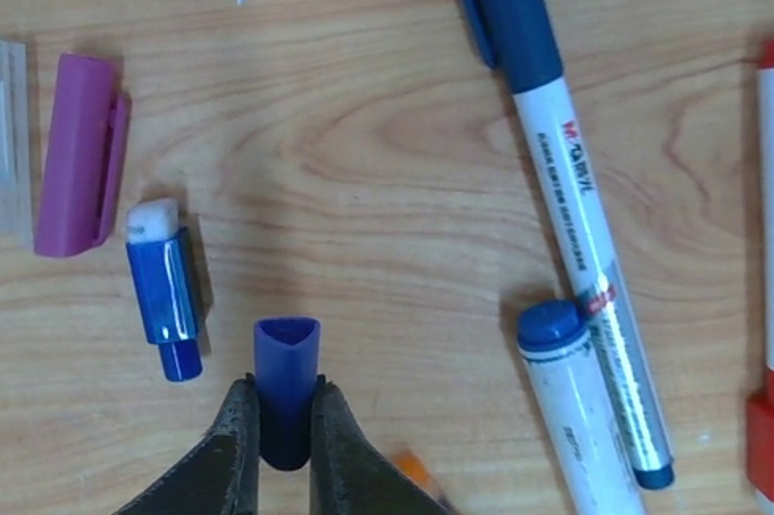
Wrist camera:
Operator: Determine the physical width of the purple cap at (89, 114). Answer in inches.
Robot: Around 0.6 in, I'd say.
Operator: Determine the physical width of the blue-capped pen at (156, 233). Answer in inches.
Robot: Around 0.5 in, I'd say.
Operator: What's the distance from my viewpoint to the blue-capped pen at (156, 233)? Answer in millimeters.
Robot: About 142 mm from the camera.
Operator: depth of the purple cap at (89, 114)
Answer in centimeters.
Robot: 13.9 cm or so.
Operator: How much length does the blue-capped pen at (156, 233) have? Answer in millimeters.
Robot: Estimated 40 mm.
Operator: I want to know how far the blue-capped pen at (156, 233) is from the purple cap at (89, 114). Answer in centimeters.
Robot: Roughly 2.7 cm in a straight line.
